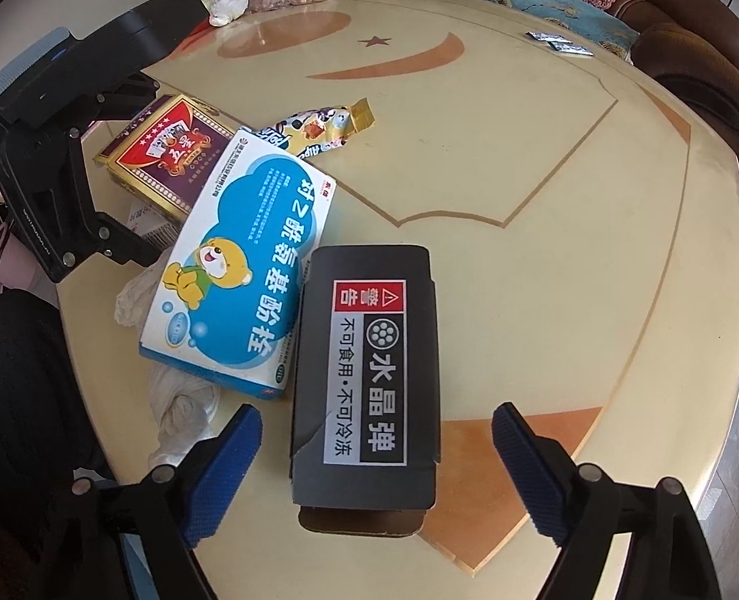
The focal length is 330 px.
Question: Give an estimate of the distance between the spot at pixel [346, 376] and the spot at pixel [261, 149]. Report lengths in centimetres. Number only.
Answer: 11.2

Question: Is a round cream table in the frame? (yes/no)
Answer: Yes.

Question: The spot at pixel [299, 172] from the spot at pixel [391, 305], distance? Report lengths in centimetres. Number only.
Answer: 8.3

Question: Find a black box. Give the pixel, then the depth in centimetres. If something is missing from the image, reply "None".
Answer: [367, 375], 11.1 centimetres

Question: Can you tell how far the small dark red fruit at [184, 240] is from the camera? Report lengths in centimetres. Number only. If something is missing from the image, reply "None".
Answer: None

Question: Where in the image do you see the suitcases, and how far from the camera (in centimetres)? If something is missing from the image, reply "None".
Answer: None

